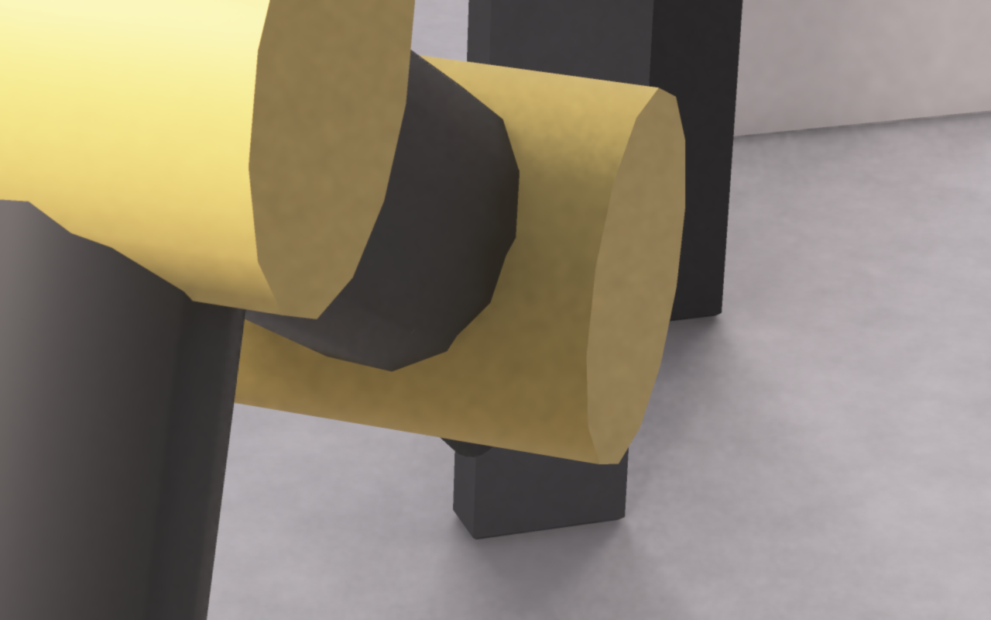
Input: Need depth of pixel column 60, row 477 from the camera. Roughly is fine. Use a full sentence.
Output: Looking through the camera, pixel column 60, row 477 is about 71 cm away.
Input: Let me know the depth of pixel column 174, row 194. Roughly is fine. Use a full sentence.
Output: Seen from the camera, pixel column 174, row 194 lies at a depth of 69 cm.
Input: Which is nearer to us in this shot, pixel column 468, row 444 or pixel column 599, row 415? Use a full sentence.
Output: Weighing pixel column 468, row 444 against pixel column 599, row 415 for camera distance, the nearer is pixel column 599, row 415.
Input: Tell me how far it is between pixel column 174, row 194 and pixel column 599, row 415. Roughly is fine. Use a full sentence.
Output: The estimated distance from pixel column 599, row 415 to pixel column 174, row 194 is 25 cm.
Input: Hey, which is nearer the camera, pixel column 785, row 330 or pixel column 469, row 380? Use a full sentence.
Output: Depth-wise, of pixel column 785, row 330 and pixel column 469, row 380, the nearer is pixel column 469, row 380.
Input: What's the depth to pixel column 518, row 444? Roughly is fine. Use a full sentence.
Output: The estimated depth of pixel column 518, row 444 from the camera is 92 cm.
